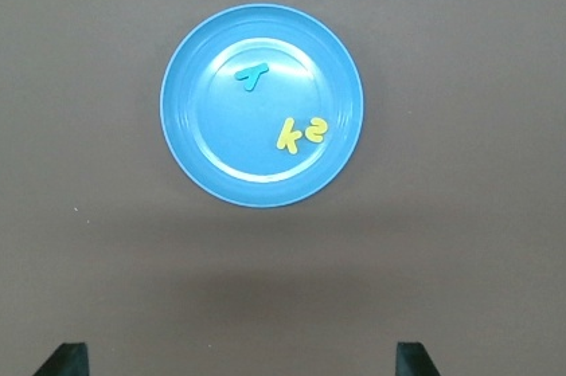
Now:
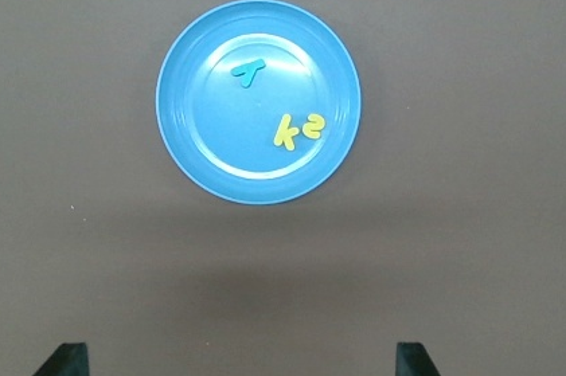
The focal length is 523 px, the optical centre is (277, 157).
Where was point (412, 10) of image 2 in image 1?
[414, 15]
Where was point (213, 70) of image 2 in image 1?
[216, 74]
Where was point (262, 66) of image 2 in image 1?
[266, 70]
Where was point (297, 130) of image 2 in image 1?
[300, 134]
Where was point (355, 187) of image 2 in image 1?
[357, 190]
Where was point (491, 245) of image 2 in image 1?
[492, 248]
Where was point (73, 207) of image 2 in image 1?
[76, 209]
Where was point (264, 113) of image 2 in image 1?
[267, 117]
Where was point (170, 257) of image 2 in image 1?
[172, 259]
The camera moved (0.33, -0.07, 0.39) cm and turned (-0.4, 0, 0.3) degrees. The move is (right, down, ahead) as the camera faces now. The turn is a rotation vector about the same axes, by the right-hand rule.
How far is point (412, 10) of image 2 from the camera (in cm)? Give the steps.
Same point in image 1: (414, 15)
Lens distortion: small
With the camera's turn undone = (414, 15) rotated by (0.4, 0, -0.3) degrees = (414, 10)
Disparity in x = 414 - 412 = 2 px, too small to triangulate
Depth ≈ 51.7 cm
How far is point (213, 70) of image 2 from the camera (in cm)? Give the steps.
Same point in image 1: (216, 74)
Lens distortion: small
With the camera's turn undone = (216, 74) rotated by (0.4, 0, -0.3) degrees = (215, 71)
Disparity in x = 215 - 213 = 2 px, too small to triangulate
Depth ≈ 51.7 cm
